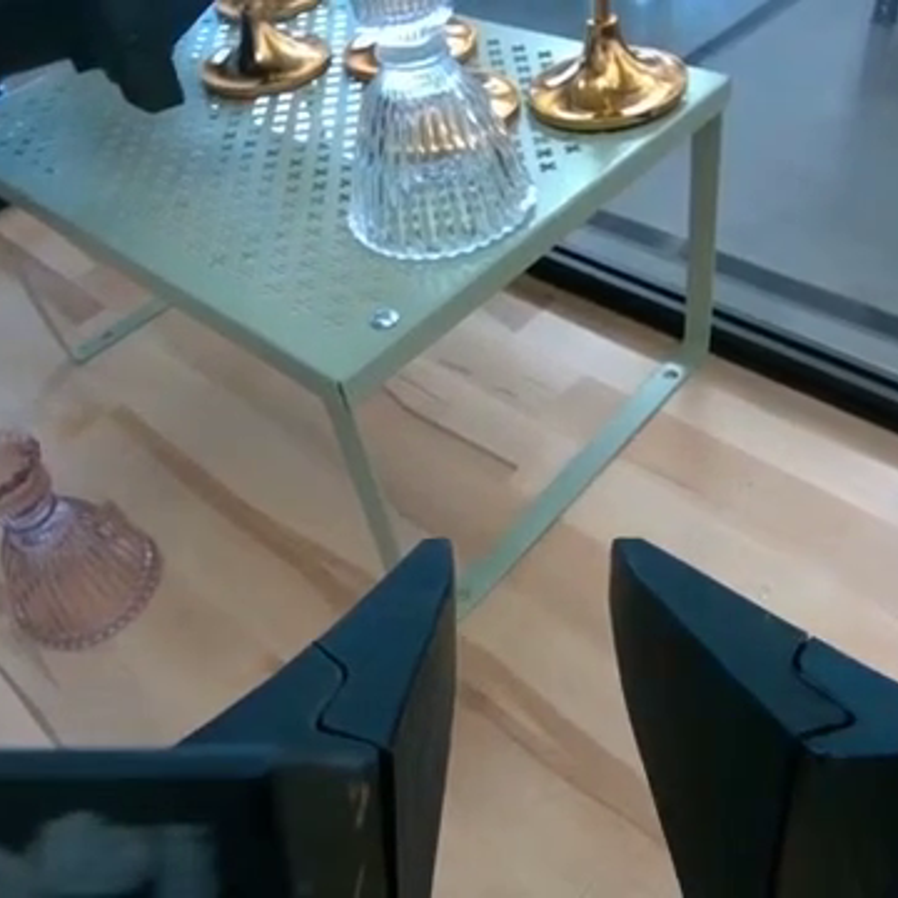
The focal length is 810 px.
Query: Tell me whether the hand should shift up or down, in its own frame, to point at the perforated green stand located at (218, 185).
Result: up
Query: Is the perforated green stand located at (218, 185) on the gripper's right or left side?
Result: left
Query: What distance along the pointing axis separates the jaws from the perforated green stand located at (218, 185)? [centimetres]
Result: 25.2
